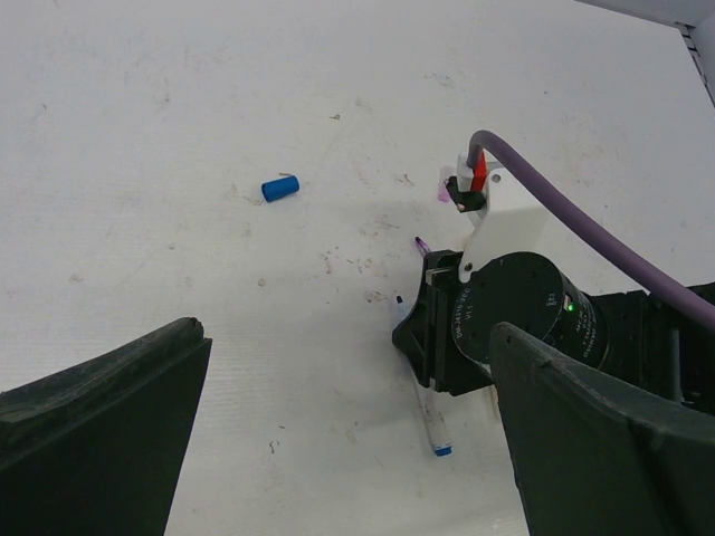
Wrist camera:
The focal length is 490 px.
Operator: The surface at (686, 46) and the surface at (46, 44): which is further from the camera?
Robot: The surface at (686, 46)
Operator: Would you say the surface at (485, 424) lies more than 50 centimetres from where the camera is? Reply YES or NO.
Robot: NO
Operator: What distance is the surface at (447, 47) from the camera at?
Robot: 59.4 centimetres
Operator: Between the surface at (55, 237) and the surface at (616, 444), which is at greater depth?
Robot: The surface at (55, 237)
Operator: Is it more than 20 centimetres from the camera to the surface at (305, 323)? Reply YES or NO.
Robot: YES
